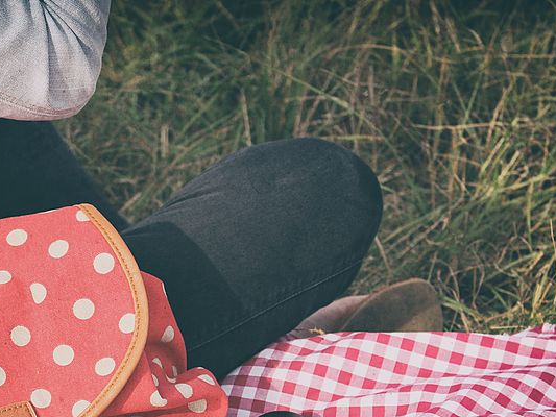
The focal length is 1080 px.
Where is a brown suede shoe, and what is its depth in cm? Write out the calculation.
Location: (380, 312)
Edges: (292, 332), (438, 302)
Apparent span = sqrt((438 - 292)^2 + (332 - 302)^2) = 149 px
True span ≈ 14.7 cm
Distance = focal length * true span / apparent span = 1080 * 14.7 / 149 = 106.6 cm
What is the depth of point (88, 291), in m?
0.760
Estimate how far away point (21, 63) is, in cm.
74.4
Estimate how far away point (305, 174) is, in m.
0.924
